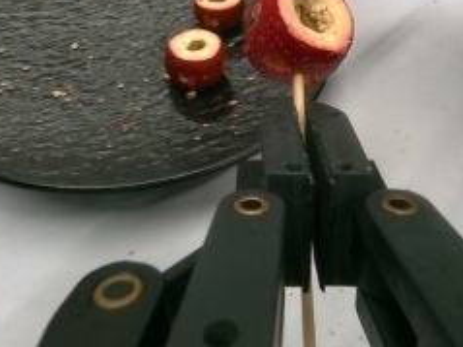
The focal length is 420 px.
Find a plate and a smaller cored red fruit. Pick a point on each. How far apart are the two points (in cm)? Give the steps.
Plate: pixel (41, 99), depth ≈ 19.5 cm
Smaller cored red fruit: pixel (196, 51), depth ≈ 20.2 cm
Difference in the image plane ≈ 7.5 cm
Depth difference = 20.2 - 19.5 = 0.7 cm
Distance = sqrt(difference in the image plane^2 + depth difference^2) = sqrt(7.5^2 + 0.7^2) = 7.5 cm
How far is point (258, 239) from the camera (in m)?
0.06
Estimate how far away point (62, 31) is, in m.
0.23
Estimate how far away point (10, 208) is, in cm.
16.8
